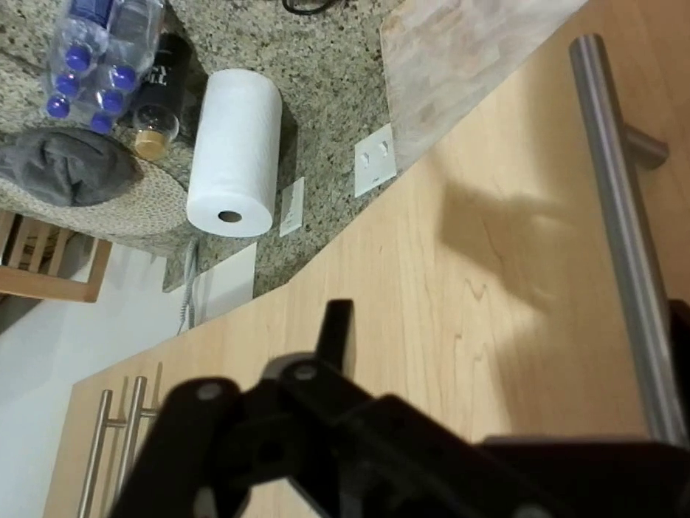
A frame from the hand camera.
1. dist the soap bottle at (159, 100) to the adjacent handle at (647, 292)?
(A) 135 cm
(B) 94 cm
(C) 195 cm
(B)
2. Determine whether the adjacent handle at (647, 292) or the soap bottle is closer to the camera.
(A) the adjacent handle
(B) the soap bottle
(A)
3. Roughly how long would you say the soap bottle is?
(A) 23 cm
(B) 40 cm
(A)
